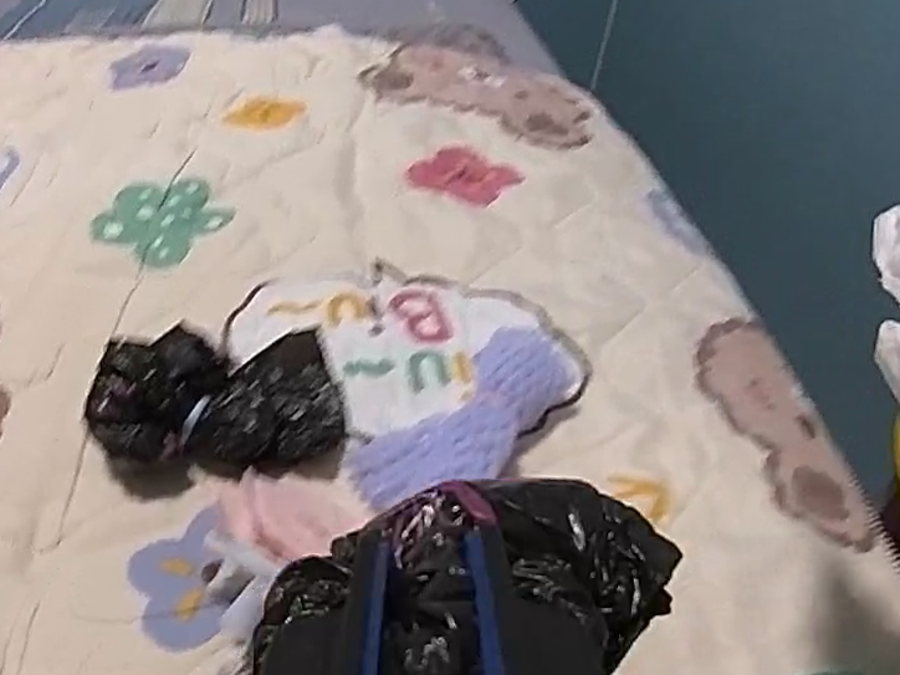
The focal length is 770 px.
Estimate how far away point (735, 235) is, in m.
1.16
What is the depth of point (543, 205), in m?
0.55
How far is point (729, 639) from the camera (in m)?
0.30
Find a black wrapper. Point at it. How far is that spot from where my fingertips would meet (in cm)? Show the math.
Where the fingertips would meet: pixel (418, 567), depth: about 13.1 cm
Black wrapper: pixel (162, 402), depth: about 33.2 cm
Forward = object depth - fingertip depth = 33.2 - 13.1 = 20.1 cm
Right of the fingertips: about -11.6 cm
Down from the fingertips: about -2.0 cm
Distance = sqrt(forward^2 + right^2 + down^2) = sqrt(20.1^2 + (-11.6)^2 + (-2.0)^2) = 23.3 cm
